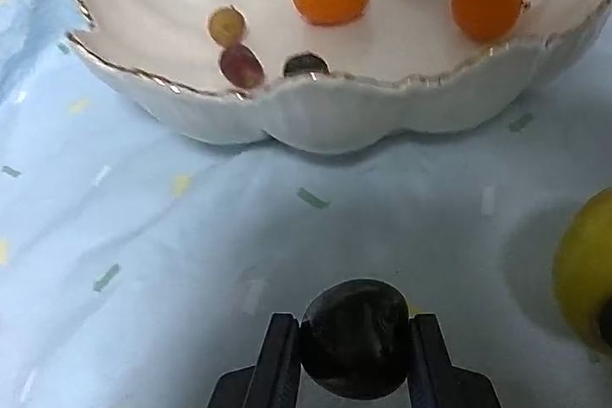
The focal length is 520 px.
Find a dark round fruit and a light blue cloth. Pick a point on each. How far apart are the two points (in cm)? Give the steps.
Dark round fruit: at (356, 345), depth ~ 10.9 cm
Light blue cloth: at (121, 257), depth ~ 19.4 cm
Difference in the image plane ~ 9.4 cm
Depth difference = 19.4 - 10.9 = 8.5 cm
Total distance = sqrt(difference in the image plane**2 + depth difference**2) = sqrt(9.4**2 + 8.5**2) = 12.7 cm
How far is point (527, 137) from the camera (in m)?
0.22
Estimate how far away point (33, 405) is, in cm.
15.2
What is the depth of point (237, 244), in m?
0.20
